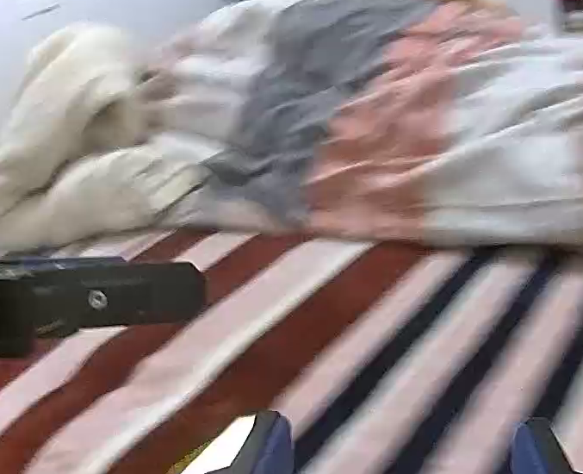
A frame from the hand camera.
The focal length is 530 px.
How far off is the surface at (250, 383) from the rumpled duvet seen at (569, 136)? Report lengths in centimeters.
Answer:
They're about 38.2cm apart.
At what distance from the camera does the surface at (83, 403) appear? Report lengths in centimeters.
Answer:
The surface at (83, 403) sits about 45.5cm away.
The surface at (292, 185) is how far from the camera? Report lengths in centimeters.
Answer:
The camera is 65.1cm from the surface at (292, 185).
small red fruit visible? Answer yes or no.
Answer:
no
